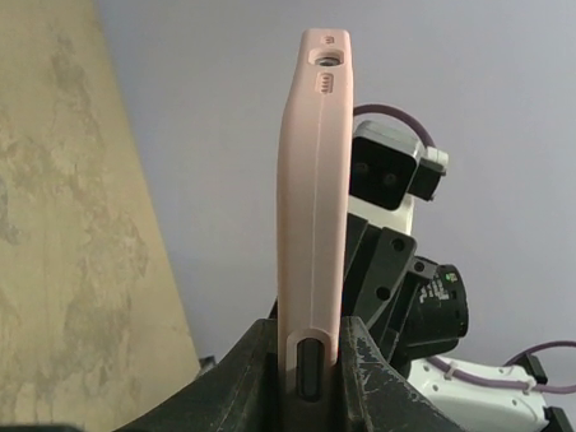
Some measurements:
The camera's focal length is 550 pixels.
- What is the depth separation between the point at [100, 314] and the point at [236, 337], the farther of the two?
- My estimate is 11.0 inches.
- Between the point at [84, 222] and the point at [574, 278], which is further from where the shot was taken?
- The point at [574, 278] sits farther back.
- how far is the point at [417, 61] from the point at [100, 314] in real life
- Best guess: 21.0 inches.
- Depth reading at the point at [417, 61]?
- Maybe 30.5 inches.
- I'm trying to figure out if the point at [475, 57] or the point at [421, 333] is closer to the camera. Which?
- The point at [421, 333] sits closer.
